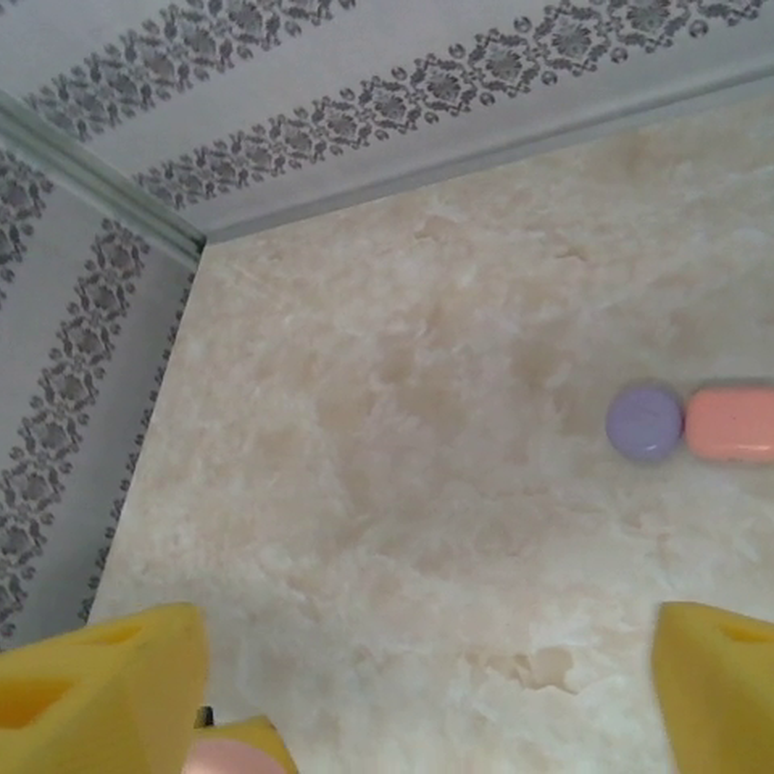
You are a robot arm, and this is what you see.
If someone accidentally deleted half the image and the purple case @ (647, 423) survived, which half went, left or right?
Answer: Left.
Suppose the arm on whichever side of the frame is closer handles the coral case @ (739, 423). Is that the right-side arm?
Answer: Yes.
Would you be wrong to say the purple case @ (647, 423) is in neither the centre nor the right of the picture?
Answer: Yes.
If this photo were flipped top-to-bottom, on which side of centre would the coral case @ (739, 423) be: left or right?
Answer: Right.
